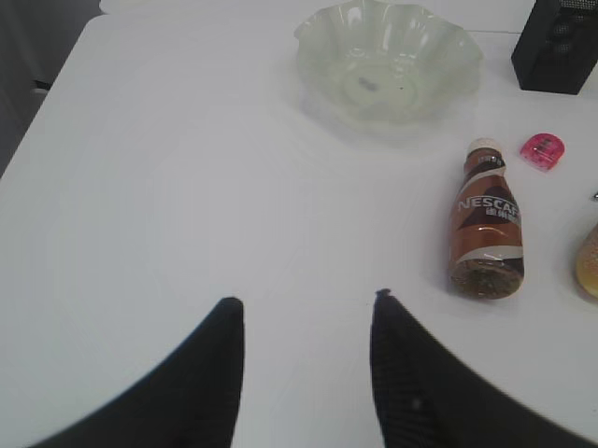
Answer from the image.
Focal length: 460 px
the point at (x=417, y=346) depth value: 0.09 m
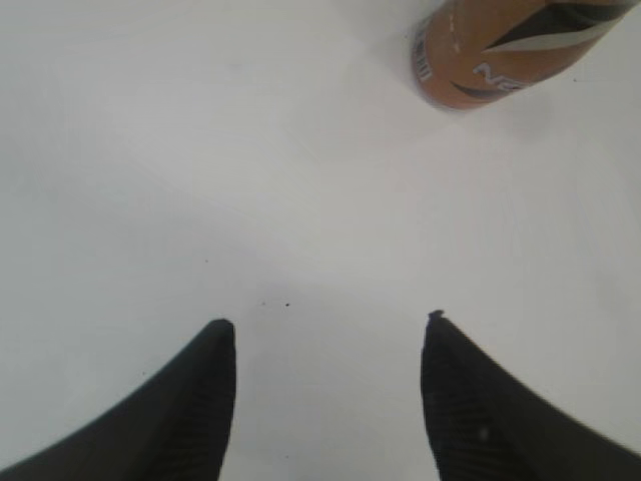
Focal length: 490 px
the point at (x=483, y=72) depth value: 0.21 m
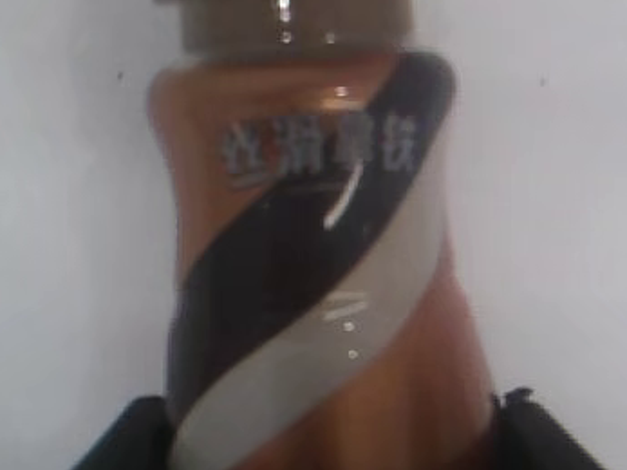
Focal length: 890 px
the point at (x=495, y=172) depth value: 0.14 m
